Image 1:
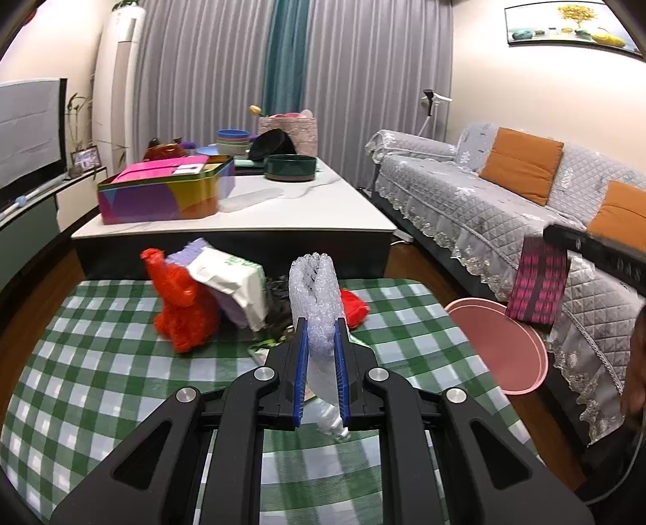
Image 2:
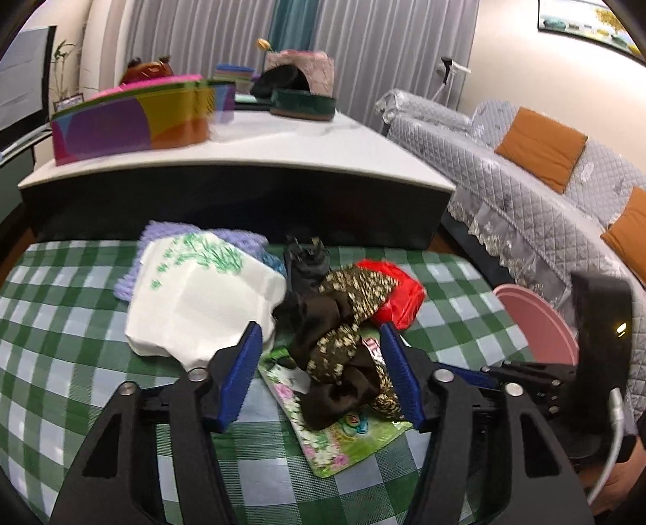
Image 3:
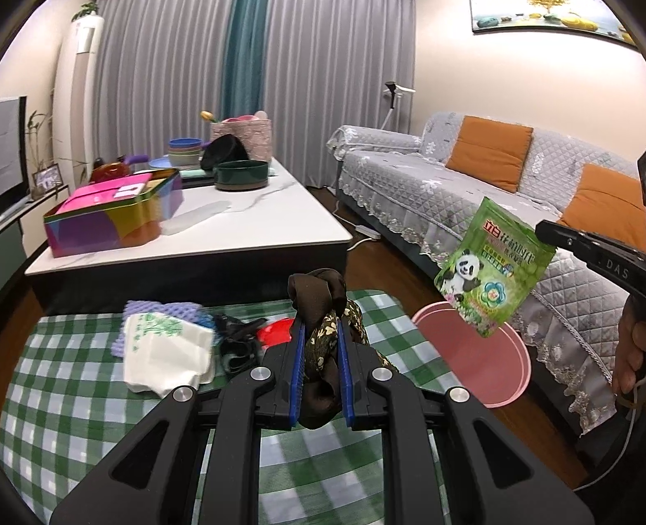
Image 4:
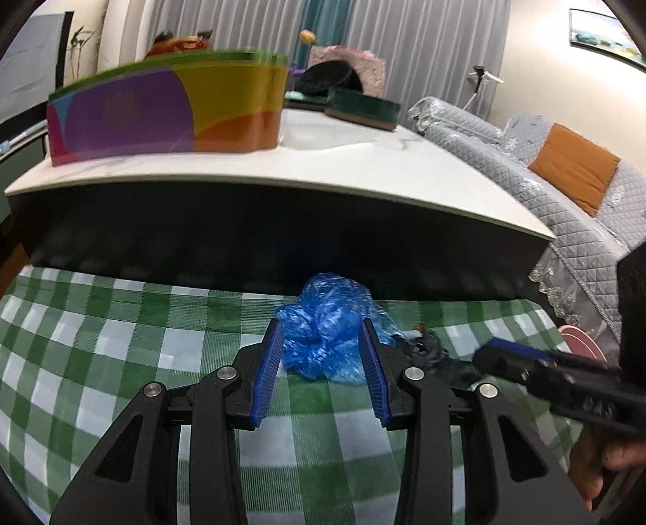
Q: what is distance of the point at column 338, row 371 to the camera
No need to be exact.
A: 0.15 m
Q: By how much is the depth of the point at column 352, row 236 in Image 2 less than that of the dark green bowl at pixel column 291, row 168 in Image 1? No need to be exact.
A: 0.33 m
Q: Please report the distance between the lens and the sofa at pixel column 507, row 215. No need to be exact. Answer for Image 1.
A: 0.66 m
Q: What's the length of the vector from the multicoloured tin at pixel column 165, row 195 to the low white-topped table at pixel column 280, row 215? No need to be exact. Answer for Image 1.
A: 0.20 m
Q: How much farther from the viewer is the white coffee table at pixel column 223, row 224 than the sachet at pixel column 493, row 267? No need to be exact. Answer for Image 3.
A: 0.17 m
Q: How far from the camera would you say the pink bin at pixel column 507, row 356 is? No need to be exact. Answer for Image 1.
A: 0.43 m
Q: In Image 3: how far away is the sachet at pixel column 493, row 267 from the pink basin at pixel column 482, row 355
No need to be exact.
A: 0.35 m
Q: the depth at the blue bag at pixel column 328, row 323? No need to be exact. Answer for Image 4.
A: 0.15 m
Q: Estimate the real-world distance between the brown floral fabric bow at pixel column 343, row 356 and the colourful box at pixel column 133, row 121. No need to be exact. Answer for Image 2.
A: 0.29 m
